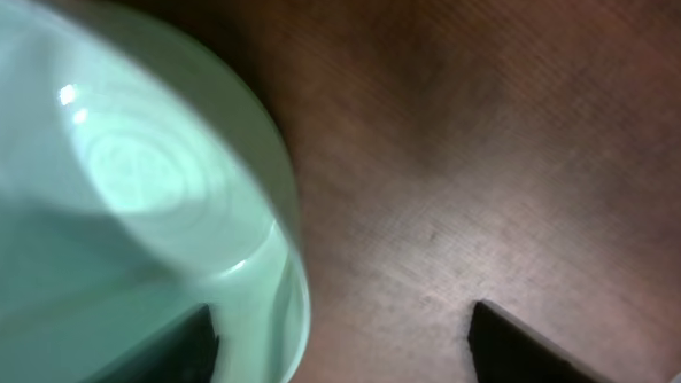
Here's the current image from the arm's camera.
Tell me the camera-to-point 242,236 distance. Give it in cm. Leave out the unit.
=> 11.8
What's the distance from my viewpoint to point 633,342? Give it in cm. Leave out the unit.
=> 13.8
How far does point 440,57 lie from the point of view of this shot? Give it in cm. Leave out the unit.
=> 9.2
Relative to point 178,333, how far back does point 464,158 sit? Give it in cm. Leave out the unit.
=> 2.9
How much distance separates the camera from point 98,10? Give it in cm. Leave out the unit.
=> 8.8
